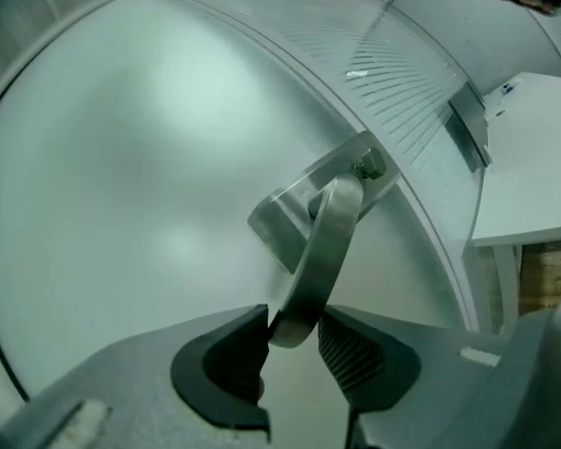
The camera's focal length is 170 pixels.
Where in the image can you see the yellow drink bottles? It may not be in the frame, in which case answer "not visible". not visible
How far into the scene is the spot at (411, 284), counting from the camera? 22.4 centimetres
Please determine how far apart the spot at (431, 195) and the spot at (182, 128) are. 42.6 centimetres
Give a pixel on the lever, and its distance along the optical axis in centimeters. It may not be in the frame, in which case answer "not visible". (322, 244), 7.7 centimetres
